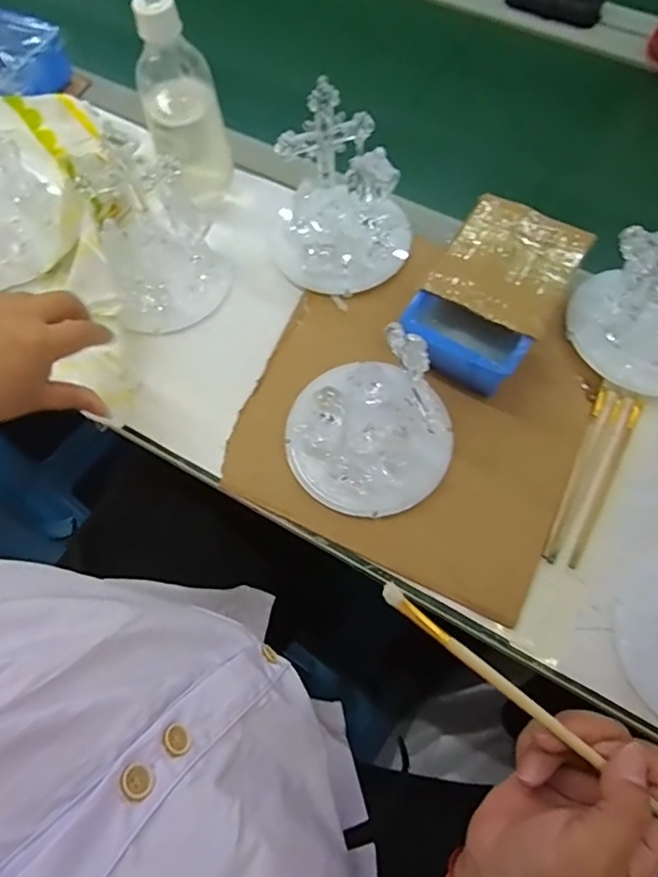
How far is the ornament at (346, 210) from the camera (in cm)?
47.8
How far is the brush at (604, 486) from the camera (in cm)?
43.2
